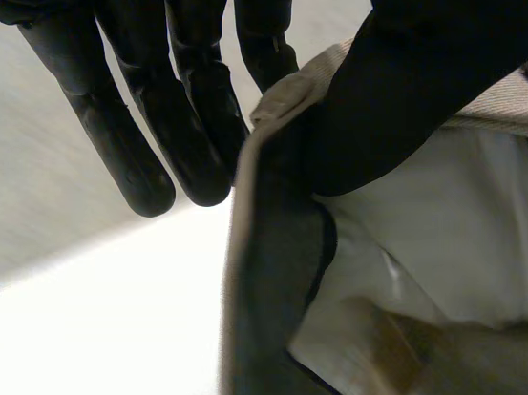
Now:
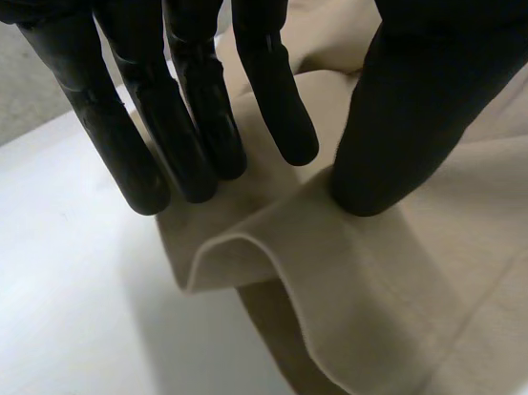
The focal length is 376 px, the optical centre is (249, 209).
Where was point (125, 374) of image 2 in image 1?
out of view
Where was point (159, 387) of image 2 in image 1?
out of view
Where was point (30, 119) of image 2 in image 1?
[22, 263]
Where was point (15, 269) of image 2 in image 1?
out of view
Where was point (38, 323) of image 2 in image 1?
out of view
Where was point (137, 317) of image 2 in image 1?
out of view
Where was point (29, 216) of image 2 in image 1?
out of view
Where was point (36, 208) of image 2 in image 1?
out of view
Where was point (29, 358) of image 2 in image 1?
out of view
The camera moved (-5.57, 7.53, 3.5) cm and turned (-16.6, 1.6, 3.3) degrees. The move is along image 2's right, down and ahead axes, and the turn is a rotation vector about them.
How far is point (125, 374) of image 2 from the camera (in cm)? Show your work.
Match in image 1: out of view, so can't triangulate
Estimated depth ≈ 16.6 cm
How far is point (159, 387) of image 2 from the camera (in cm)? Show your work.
Match in image 1: out of view, so can't triangulate
Estimated depth ≈ 15.6 cm
